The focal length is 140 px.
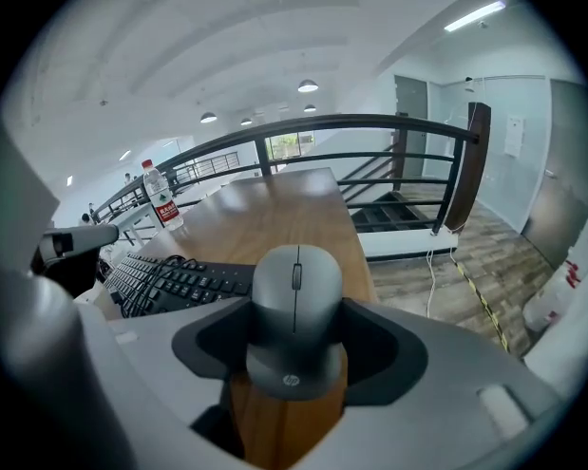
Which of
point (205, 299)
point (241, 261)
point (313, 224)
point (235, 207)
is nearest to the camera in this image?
point (205, 299)

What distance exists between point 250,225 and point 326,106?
6890 mm

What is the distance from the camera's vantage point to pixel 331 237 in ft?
0.805

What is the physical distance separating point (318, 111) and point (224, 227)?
23.080 ft

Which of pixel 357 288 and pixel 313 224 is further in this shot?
pixel 313 224

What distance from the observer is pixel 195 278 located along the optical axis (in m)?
0.166

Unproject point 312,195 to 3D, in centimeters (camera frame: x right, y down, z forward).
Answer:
(5.4, -12.1, 42.4)

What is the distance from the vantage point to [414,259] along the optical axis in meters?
1.030

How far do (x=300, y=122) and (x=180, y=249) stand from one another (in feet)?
2.701

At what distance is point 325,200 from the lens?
1.232 feet

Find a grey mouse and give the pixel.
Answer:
[294, 306]

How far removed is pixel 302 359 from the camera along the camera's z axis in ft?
0.229

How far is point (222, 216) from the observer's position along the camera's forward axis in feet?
1.313

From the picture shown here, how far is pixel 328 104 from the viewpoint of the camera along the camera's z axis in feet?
14.777

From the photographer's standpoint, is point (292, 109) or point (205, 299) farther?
point (292, 109)

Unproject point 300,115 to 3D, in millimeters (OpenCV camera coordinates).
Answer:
(271, -5219, 5176)

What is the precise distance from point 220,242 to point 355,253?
26.2 cm

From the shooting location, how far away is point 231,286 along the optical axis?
0.151 metres
